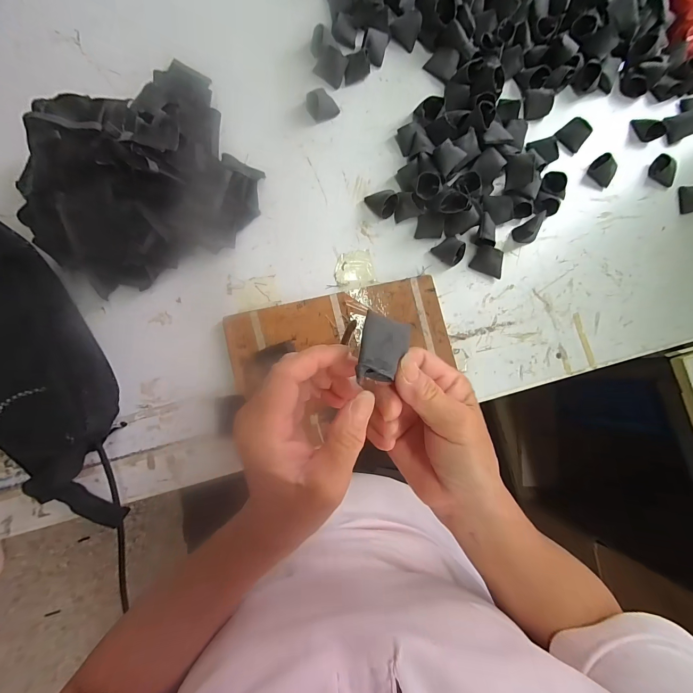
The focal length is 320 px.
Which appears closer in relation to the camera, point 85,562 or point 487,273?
point 487,273

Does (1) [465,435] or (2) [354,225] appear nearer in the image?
(1) [465,435]

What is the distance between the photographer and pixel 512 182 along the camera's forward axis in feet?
1.45

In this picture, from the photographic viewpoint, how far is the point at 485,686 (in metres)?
0.17

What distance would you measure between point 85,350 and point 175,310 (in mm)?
101

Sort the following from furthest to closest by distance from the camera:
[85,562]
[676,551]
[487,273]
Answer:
[85,562] → [676,551] → [487,273]

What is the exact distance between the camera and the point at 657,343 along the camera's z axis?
470mm

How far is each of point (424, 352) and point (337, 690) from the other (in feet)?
0.63

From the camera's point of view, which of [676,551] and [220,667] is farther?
[676,551]

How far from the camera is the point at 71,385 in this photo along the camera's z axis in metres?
0.32

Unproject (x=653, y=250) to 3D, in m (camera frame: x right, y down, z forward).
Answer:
(0.462, -0.145, 0.485)

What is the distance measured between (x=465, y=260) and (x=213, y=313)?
345 mm

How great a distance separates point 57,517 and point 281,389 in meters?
0.39

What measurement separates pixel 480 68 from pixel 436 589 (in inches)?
24.83

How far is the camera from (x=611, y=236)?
0.48 metres

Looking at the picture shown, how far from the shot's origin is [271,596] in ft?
0.78

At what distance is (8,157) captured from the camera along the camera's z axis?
1.378 ft

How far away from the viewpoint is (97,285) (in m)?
0.36

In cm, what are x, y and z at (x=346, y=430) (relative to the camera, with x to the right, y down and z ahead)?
(0.0, 4.5, 17.2)

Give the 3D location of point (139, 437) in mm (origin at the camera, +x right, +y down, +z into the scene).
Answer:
(-244, 107, 379)

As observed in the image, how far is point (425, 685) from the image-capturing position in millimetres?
172

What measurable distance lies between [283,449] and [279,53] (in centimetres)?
57.8

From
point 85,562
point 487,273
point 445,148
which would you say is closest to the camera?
point 445,148
